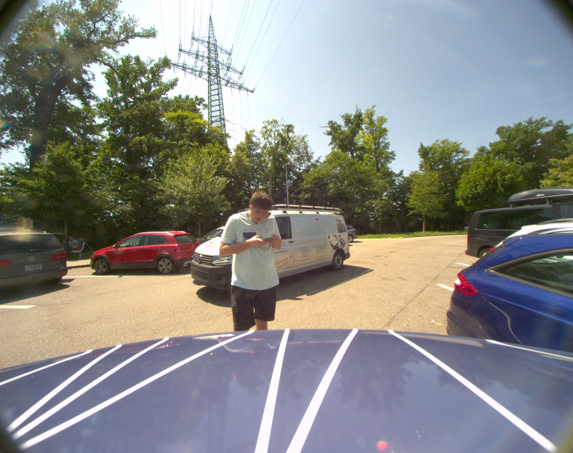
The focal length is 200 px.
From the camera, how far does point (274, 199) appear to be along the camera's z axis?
90.5 feet

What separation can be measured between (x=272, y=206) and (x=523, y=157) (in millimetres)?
59756

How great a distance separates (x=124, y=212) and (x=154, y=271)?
54.6 feet

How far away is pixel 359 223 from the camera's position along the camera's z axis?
29.9 m

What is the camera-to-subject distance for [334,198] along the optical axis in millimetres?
29694

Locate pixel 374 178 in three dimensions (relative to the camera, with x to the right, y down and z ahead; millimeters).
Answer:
(14011, -8043, 32559)

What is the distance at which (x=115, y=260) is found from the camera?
6.99 metres

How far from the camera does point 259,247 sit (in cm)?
192

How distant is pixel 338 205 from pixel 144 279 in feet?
81.8

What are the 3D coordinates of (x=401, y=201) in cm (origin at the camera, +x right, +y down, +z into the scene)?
(1876, -450, 3314)

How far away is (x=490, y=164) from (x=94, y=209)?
40822 millimetres

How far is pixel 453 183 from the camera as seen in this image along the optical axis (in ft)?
125

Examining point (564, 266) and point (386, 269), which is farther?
point (386, 269)

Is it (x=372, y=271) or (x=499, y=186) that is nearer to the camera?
(x=372, y=271)

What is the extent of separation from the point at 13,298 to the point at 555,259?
10.0 meters

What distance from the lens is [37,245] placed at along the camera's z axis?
19.0 feet

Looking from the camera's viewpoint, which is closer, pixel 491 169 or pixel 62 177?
pixel 62 177

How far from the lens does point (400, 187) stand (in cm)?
3672

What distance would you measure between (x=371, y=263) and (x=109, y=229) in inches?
890

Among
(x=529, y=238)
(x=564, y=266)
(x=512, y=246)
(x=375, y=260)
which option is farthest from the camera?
(x=375, y=260)

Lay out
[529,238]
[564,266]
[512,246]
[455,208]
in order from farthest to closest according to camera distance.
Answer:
[455,208]
[512,246]
[529,238]
[564,266]

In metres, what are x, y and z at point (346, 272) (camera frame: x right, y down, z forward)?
(2.07, 1.53, 7.10)

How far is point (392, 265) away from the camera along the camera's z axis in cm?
789
